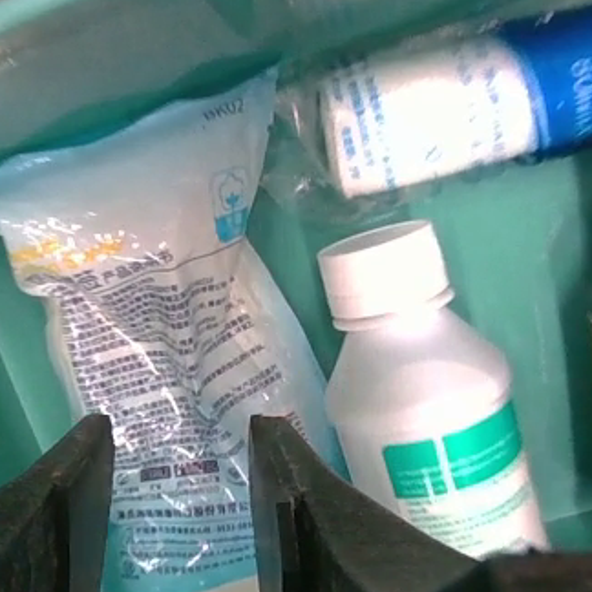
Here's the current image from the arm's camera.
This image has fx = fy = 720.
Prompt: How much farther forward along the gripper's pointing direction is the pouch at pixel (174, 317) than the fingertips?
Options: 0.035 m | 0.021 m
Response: 0.035 m

